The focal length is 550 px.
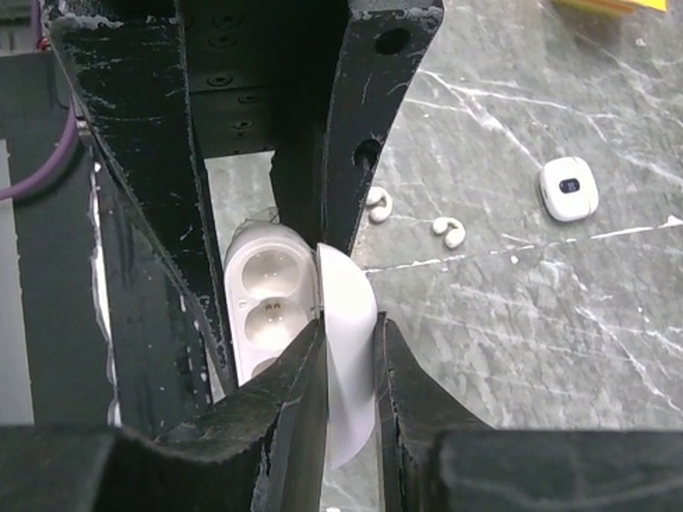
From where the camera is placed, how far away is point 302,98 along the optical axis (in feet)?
0.489

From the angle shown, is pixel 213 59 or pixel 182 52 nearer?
pixel 182 52

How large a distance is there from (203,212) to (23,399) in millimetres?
329

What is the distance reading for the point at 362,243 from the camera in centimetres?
43.9

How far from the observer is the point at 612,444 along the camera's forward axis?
0.032 meters

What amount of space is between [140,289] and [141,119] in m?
0.319

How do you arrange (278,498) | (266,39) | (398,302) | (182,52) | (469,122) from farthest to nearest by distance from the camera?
(469,122)
(398,302)
(266,39)
(182,52)
(278,498)

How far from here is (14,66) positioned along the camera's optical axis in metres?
0.425

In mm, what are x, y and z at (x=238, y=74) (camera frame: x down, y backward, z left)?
(-45, -140, 26)

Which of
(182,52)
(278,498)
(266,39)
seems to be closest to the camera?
(278,498)

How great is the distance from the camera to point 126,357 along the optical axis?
39.7cm

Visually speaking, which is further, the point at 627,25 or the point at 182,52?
the point at 627,25

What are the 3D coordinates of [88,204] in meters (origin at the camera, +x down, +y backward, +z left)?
(-0.038, -0.414, 0.186)

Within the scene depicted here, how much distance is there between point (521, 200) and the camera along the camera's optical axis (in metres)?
0.464

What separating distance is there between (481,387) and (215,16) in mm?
375

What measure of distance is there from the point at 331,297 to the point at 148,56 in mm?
67

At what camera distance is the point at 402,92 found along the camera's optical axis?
0.128 meters

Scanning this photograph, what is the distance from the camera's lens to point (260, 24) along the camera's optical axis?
0.121 metres

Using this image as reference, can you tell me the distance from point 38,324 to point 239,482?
1.304 feet

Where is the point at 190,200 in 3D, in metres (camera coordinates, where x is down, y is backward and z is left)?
(-0.013, -0.131, 0.035)

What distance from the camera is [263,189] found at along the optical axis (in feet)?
1.434

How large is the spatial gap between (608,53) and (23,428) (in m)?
0.577
